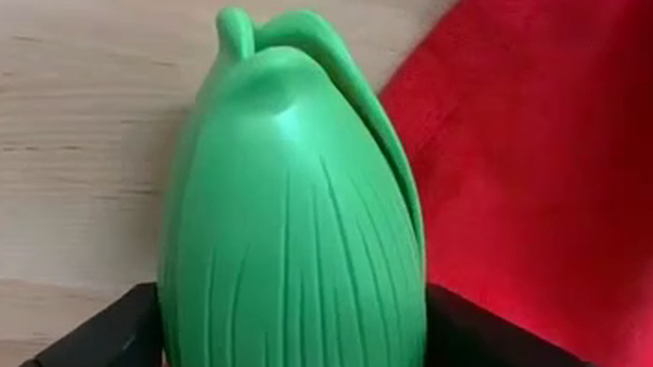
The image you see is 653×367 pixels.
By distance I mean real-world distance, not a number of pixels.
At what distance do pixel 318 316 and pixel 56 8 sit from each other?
6.6 cm

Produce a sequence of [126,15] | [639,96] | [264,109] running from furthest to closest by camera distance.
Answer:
[639,96], [126,15], [264,109]

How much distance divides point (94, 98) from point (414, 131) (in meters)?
0.058

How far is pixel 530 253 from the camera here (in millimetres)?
130

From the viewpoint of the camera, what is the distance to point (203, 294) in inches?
3.09

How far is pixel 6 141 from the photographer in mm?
101

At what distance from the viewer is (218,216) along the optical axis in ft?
0.251

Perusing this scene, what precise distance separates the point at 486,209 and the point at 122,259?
73 mm

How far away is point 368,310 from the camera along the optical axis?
80 millimetres

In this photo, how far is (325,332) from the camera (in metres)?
0.079

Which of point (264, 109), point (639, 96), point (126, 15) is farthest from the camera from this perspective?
point (639, 96)

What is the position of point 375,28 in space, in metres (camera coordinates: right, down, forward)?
(0.008, -0.027, 0.109)

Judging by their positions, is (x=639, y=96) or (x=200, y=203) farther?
(x=639, y=96)

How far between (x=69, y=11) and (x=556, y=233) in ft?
0.338

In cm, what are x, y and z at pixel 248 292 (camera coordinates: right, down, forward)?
(-1.0, 1.4, 7.7)

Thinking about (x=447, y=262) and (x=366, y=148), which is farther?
(x=447, y=262)

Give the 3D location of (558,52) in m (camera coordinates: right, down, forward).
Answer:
(0.041, -0.023, 0.115)

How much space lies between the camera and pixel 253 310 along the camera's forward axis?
77 millimetres

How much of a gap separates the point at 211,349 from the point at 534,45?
7.8 centimetres

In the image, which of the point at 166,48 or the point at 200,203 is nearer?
the point at 200,203

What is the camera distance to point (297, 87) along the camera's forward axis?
7.8 cm

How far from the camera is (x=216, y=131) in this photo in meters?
0.077

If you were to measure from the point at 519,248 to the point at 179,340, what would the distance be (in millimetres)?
76
